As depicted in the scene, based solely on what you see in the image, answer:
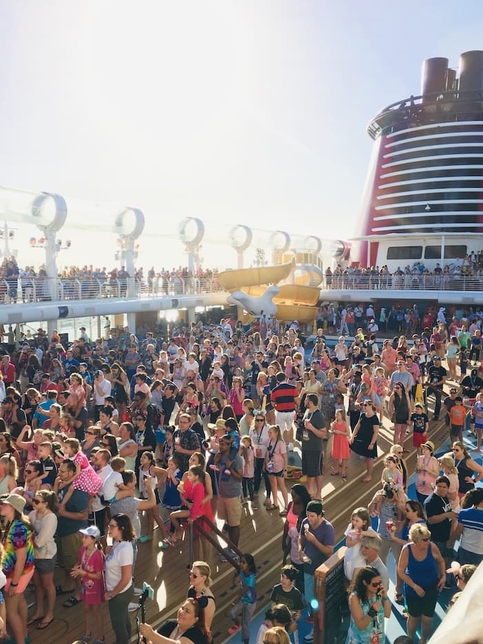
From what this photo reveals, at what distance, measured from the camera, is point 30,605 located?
528 cm

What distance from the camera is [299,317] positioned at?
24.2 meters

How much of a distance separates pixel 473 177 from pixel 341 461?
23.2m

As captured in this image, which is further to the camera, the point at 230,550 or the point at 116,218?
the point at 116,218

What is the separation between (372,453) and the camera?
25.9 ft

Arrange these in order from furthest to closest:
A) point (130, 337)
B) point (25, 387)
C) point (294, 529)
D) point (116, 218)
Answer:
1. point (116, 218)
2. point (130, 337)
3. point (25, 387)
4. point (294, 529)

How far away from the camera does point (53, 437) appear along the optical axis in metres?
6.34

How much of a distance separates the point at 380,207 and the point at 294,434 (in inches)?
859

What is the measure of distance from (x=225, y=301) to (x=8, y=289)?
38.4ft

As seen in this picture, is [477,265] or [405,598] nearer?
[405,598]

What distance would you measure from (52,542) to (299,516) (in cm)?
233

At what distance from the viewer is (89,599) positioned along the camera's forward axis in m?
4.46

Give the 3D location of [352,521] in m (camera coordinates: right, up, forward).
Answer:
(0.96, -1.73, 4.57)

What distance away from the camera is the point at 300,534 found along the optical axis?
498cm

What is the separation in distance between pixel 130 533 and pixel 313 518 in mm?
1625

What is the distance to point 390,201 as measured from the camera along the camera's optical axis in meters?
29.0

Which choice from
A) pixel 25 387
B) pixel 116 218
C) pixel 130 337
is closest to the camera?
pixel 25 387

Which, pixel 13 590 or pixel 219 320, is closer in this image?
pixel 13 590

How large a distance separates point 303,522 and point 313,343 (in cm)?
1528

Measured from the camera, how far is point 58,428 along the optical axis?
7.66 metres

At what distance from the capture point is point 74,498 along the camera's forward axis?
5.20 m

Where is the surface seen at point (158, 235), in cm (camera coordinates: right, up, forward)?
(-410, 425, 2591)

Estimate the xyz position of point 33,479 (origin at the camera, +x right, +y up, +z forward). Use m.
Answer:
(-2.11, -1.59, 5.33)
